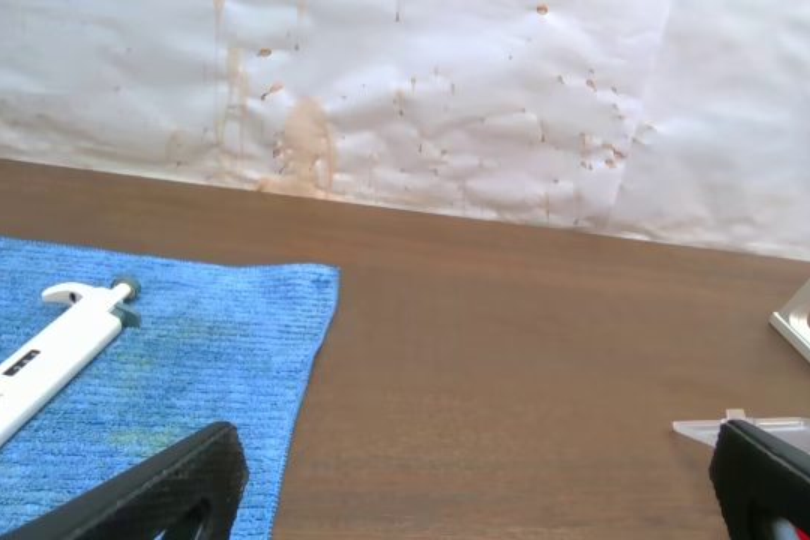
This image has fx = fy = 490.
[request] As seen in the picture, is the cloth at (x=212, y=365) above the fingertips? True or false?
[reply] True.
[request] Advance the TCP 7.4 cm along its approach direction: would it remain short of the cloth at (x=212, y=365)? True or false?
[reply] True.
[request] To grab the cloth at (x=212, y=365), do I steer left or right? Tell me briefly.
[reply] Confirmed: left.
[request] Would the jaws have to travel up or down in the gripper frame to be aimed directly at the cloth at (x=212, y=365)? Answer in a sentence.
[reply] Shift down.
